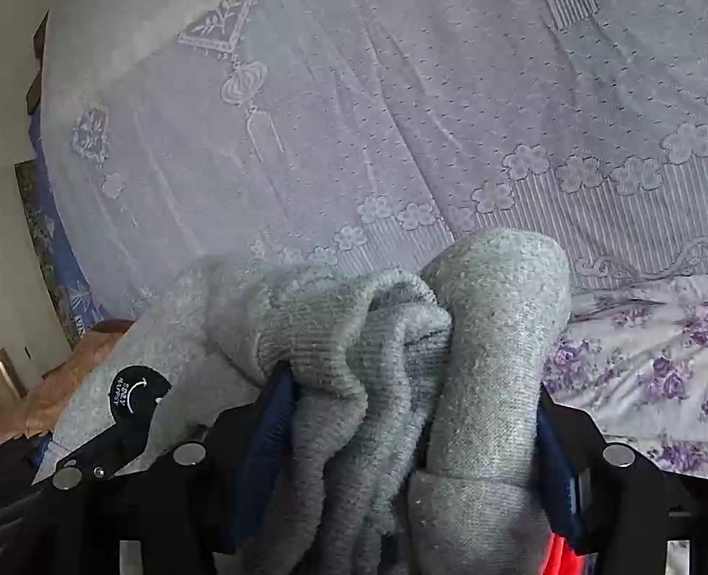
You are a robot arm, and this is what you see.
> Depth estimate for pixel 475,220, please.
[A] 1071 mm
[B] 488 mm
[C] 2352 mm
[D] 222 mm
[B]
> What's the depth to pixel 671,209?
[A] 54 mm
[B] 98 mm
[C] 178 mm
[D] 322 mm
[D]
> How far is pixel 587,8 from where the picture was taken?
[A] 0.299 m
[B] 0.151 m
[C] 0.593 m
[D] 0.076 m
[A]
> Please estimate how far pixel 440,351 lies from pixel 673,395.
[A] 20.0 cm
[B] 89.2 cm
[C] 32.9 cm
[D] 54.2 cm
[C]
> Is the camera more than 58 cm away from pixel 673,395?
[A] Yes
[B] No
[B]
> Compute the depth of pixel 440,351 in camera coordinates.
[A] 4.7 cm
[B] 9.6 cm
[B]
